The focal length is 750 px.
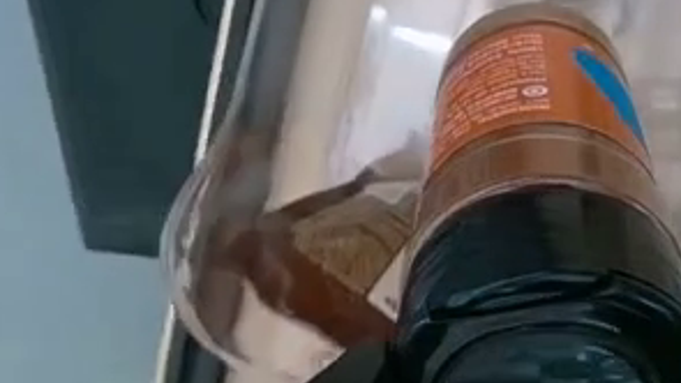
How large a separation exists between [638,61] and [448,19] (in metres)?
0.07

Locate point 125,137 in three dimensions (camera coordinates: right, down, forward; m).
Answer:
(-0.182, -0.046, 0.694)

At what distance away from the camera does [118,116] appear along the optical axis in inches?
27.19

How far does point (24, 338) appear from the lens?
4.524 feet

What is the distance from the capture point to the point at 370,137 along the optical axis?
0.28 metres

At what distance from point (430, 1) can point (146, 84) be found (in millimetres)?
454

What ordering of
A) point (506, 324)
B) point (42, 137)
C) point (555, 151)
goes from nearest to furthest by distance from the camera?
point (506, 324) → point (555, 151) → point (42, 137)

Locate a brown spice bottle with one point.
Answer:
(532, 201)

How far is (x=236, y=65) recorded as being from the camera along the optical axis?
0.28 metres

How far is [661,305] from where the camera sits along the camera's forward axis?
0.08m

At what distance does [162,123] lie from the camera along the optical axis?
2.238 feet

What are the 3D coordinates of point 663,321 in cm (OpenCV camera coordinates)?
(3.7, 1.5, 8.2)

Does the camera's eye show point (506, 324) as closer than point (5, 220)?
Yes

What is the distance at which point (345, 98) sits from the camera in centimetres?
28.1

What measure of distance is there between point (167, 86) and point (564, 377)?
0.62m

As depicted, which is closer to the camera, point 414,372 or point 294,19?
point 414,372

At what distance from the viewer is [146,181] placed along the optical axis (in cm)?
70.0

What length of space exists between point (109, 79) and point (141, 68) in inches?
1.26
